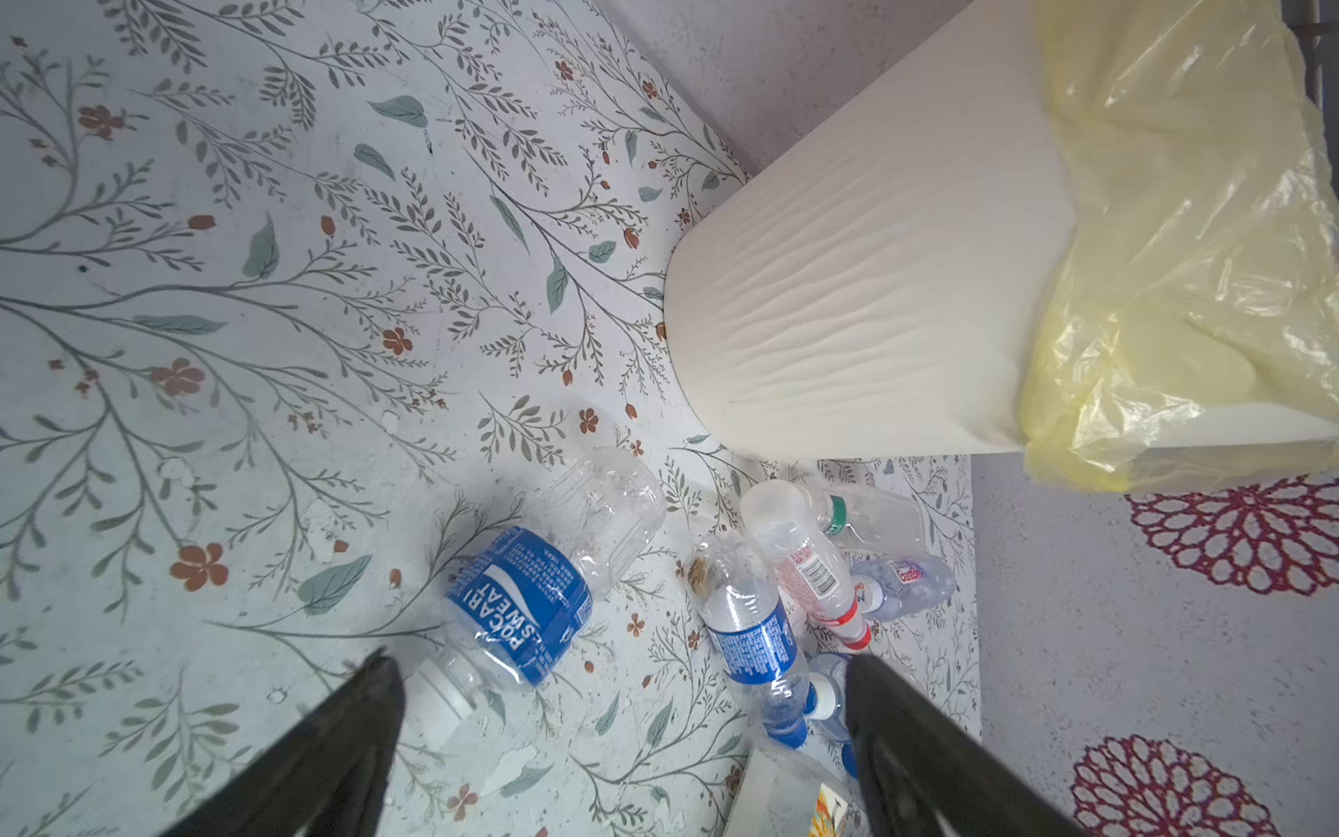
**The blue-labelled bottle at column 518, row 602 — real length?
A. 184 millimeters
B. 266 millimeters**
A

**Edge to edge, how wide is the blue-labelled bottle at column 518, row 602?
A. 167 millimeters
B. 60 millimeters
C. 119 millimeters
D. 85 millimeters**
B

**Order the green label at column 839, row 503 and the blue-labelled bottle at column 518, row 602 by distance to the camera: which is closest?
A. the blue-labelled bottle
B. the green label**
A

